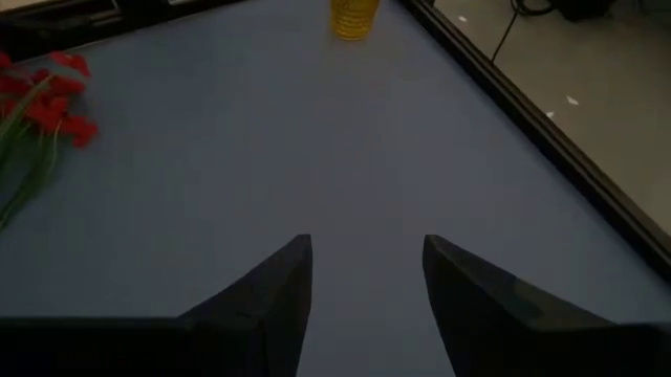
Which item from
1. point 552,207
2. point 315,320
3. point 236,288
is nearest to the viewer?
point 236,288

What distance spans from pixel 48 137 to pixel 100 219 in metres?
0.123

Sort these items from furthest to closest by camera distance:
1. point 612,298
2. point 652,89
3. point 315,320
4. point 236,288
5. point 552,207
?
point 652,89 > point 552,207 > point 612,298 > point 315,320 > point 236,288

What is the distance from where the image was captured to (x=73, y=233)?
338mm

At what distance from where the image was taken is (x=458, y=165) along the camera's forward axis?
1.386 ft

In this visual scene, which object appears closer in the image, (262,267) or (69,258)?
(262,267)

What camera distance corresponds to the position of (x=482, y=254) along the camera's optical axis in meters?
0.372

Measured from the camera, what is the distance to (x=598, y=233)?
1.311 ft

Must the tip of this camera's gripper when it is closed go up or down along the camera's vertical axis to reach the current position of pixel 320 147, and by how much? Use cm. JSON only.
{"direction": "up", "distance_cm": 7.1}

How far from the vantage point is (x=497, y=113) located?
0.468 meters

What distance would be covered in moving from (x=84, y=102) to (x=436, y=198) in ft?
1.442

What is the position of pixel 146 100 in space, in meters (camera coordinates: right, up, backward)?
(-0.239, 0.112, -0.420)

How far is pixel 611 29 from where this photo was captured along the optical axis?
205.9 centimetres

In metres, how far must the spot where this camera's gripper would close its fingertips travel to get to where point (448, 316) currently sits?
0.032

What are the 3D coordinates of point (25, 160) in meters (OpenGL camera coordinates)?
(-0.339, 0.032, -0.365)

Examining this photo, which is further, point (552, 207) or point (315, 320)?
point (552, 207)

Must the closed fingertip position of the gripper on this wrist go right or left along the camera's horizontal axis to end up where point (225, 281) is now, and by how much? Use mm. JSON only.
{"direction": "left", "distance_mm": 121}

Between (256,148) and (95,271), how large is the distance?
20.3cm

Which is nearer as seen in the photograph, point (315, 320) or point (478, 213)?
point (315, 320)

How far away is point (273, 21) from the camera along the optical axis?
0.505 m

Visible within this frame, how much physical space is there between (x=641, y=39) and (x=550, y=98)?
0.911 metres

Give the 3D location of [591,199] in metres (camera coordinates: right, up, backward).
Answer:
(0.313, -0.011, -0.417)

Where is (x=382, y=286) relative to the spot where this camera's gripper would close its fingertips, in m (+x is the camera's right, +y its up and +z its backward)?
(0.034, -0.079, -0.236)

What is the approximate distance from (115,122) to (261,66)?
0.632 ft

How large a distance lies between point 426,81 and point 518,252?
0.260 m

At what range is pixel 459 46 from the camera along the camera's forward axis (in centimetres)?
50.0

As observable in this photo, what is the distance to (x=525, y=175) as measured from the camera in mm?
427
